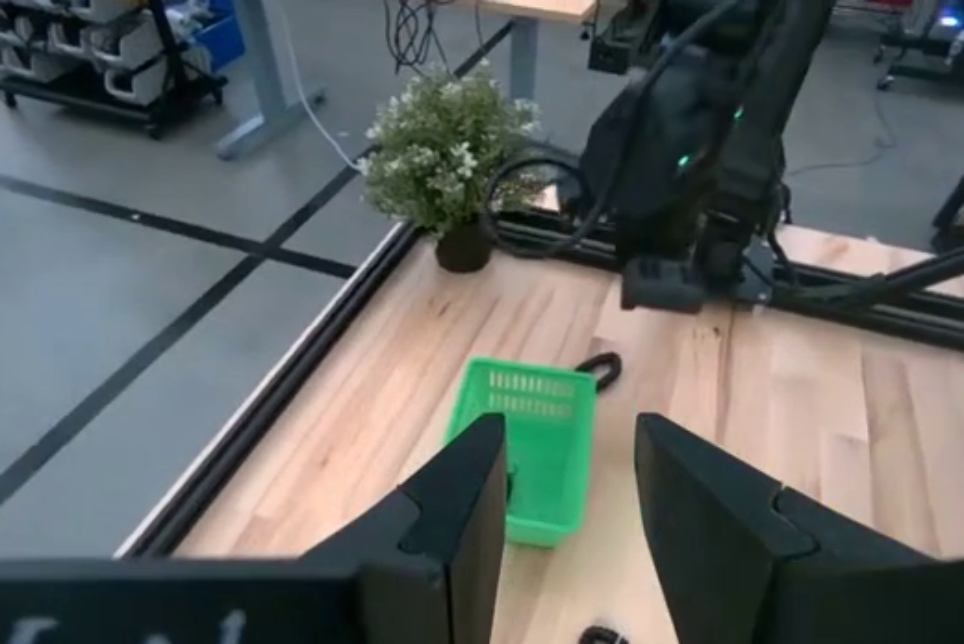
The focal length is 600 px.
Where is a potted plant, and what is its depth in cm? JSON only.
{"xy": [449, 130], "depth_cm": 57.3}
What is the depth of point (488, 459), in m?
0.084
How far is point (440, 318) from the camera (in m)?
0.660
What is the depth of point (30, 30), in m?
2.515
